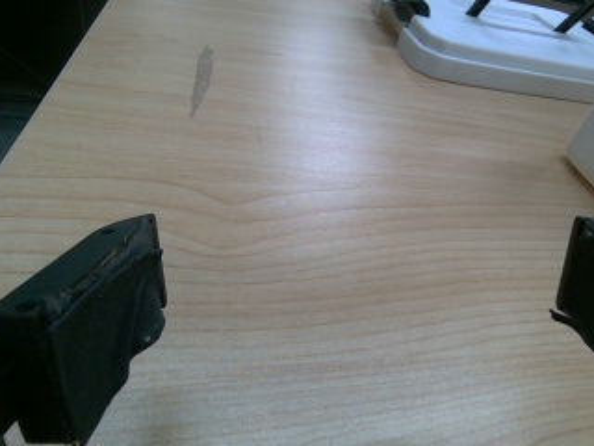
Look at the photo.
Operator: What's farther from the viewpoint: the point at <583, 394> or the point at <496, 114>?
Robot: point at <496, 114>
Operator: Is the point at <318, 428> nearer the camera than the point at <489, 365>, or is it the reverse?
Robot: point at <318, 428>
Operator: 30 cm: is the point at <169, 192> farther than that from the camera? True or false?
Robot: False
Operator: Estimate depth: the point at <49, 56>. Use cm. Number only.
Robot: 100.3
Operator: Camera-to-point at <426, 305> range, in cm? Number only.
Robot: 14.6
Operator: How far is the point at <496, 114> from the point at <583, 394>, in cm? Number only.
Robot: 20.6
